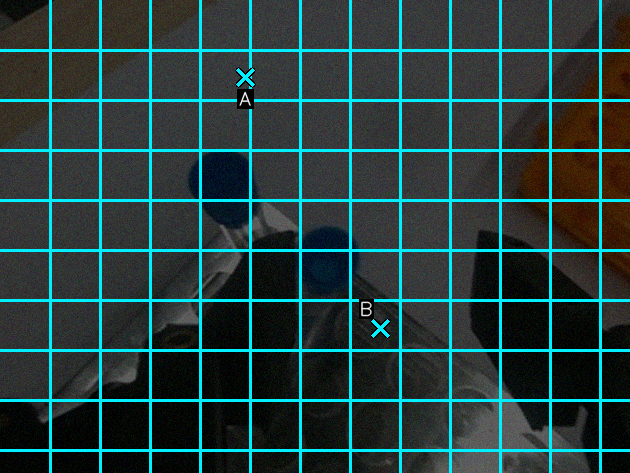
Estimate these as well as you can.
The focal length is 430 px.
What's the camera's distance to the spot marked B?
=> 15.2 cm
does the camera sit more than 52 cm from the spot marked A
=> no
